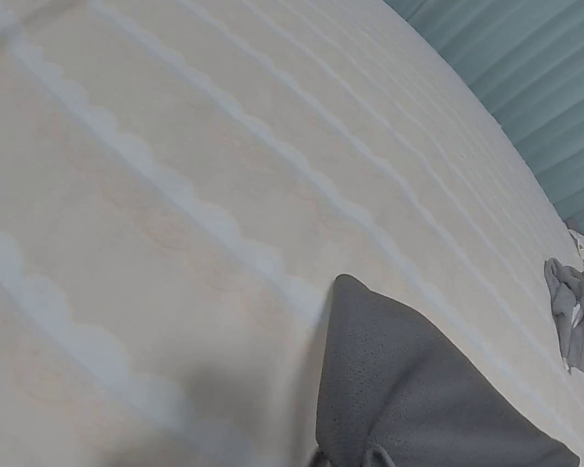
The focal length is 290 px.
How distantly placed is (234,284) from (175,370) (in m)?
0.044

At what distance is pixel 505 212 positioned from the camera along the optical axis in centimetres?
39.1

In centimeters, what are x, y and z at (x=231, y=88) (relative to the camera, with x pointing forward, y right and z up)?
(19.8, -4.4, 10.2)

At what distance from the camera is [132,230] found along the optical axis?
0.394 ft

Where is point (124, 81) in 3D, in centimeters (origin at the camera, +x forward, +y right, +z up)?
(16.0, -10.1, 9.4)

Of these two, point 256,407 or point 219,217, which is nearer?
point 256,407

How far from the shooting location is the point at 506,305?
246mm

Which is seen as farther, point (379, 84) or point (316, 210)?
point (379, 84)

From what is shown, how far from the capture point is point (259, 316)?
125 mm

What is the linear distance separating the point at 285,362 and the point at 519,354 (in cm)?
27.0

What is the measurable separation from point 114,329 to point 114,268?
0.080 feet

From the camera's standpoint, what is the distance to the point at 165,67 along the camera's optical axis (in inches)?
7.11

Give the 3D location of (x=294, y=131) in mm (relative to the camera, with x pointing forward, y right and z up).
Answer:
(205, 0, 72)

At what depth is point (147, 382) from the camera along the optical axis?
0.091 meters

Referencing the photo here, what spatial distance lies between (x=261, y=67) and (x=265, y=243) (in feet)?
0.542

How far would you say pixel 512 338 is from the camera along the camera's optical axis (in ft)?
0.736

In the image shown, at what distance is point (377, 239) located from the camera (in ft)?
0.620

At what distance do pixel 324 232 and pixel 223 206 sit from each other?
0.194 feet

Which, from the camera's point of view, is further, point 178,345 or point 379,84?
point 379,84

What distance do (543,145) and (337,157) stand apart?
1.484 meters

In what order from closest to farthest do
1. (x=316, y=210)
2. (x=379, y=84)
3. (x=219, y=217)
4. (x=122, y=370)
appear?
(x=122, y=370)
(x=219, y=217)
(x=316, y=210)
(x=379, y=84)

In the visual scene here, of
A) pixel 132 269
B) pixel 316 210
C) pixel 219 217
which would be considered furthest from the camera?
pixel 316 210

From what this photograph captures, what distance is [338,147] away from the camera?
0.728 ft
